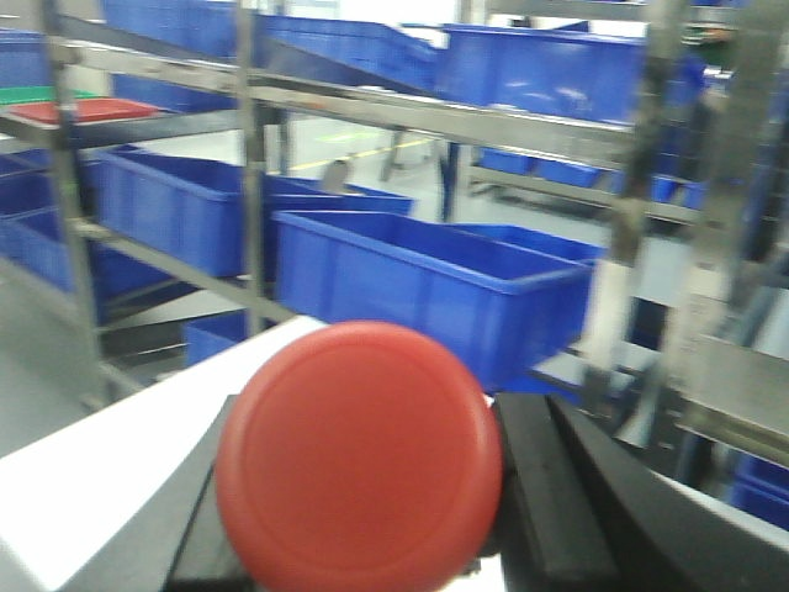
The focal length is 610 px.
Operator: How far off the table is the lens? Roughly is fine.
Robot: The camera is at 450 mm.
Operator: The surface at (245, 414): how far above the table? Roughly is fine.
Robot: It's 397 mm up.
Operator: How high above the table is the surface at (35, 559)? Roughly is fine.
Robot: It's 0 mm up.
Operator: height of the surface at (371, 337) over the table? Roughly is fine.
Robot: It's 405 mm up.
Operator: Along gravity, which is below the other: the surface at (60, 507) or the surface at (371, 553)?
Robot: The surface at (60, 507) is lower.
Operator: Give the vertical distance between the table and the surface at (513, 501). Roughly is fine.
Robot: Its height is 385 mm.
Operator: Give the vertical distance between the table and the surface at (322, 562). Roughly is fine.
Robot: It's 386 mm up.
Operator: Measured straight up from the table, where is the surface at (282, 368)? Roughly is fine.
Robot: Its height is 401 mm.
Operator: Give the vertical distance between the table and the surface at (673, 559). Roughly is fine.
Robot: Its height is 396 mm.
